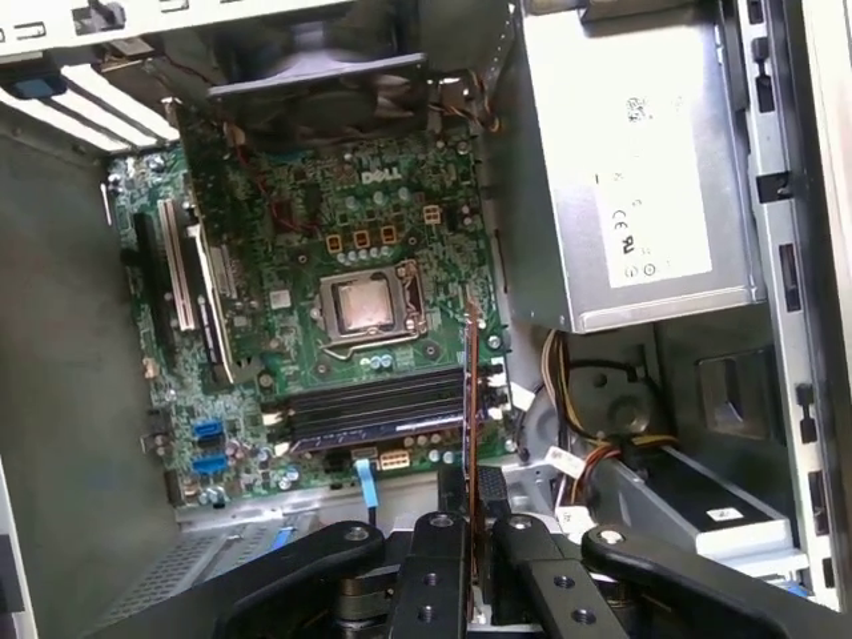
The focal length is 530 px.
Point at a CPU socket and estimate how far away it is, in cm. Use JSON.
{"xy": [374, 305], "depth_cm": 35.2}
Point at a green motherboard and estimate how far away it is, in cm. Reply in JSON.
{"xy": [344, 260], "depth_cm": 35.2}
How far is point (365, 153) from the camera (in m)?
0.35
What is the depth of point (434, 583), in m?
0.09
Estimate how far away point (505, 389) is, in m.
0.35
